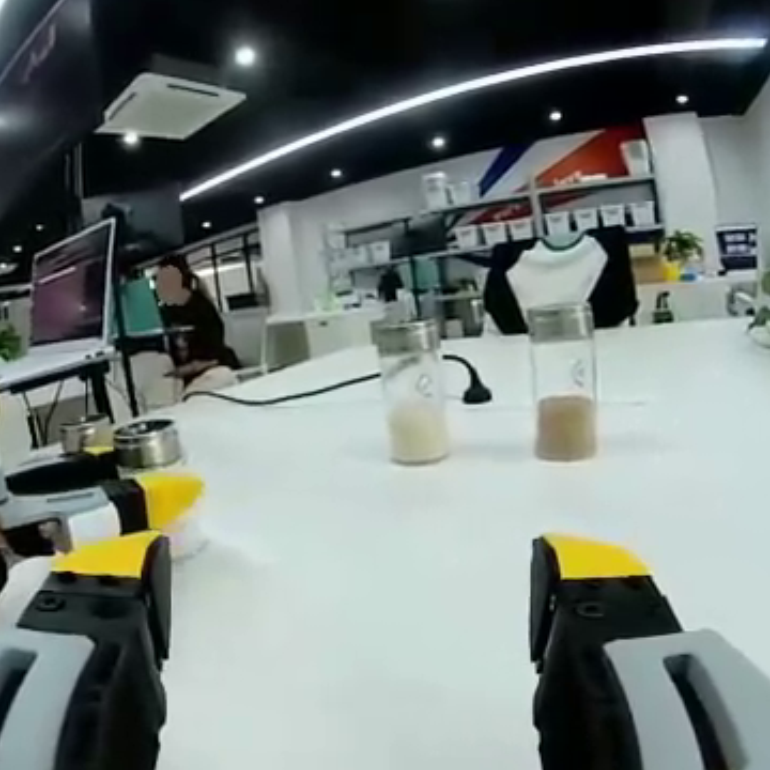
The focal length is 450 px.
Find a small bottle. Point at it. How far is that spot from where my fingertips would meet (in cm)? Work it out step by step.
Where the fingertips would meet: at (388, 525), depth ≈ 12.8 cm
Small bottle: at (409, 345), depth ≈ 36.8 cm
Ahead = object depth − fingertip depth = 36.8 − 12.8 = 24.0 cm
Right of the fingertips ≈ 3.7 cm
Down from the fingertips ≈ -5.1 cm
Straight-line distance = √(ahead² + right² + down²) = √(24.0² + 3.7² + (-5.1)²) = 24.8 cm
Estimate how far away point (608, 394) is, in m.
0.477
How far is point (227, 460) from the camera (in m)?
0.460
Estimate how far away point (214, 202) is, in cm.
571.0
